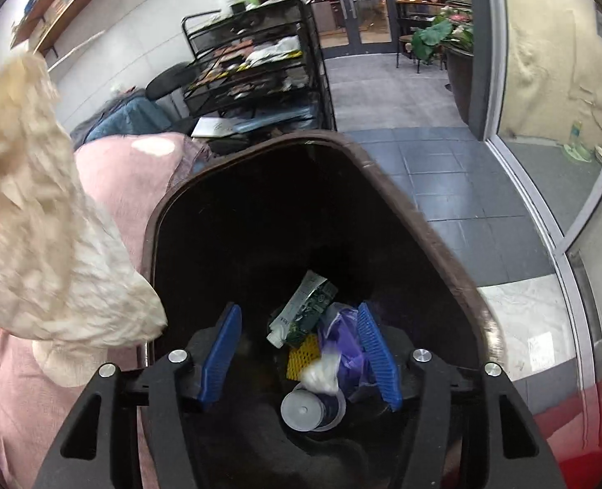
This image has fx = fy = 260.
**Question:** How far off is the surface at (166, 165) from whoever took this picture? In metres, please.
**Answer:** I'd say 0.291 metres.

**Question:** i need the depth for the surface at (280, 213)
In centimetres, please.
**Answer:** 30.8 centimetres.

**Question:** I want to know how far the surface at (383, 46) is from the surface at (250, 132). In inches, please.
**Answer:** Approximately 150.0 inches.

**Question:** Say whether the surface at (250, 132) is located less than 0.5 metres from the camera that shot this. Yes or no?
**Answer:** No

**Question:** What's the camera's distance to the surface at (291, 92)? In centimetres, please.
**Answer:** I'd say 51.8 centimetres.

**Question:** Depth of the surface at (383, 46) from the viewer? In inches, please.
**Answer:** 112.9 inches, roughly.

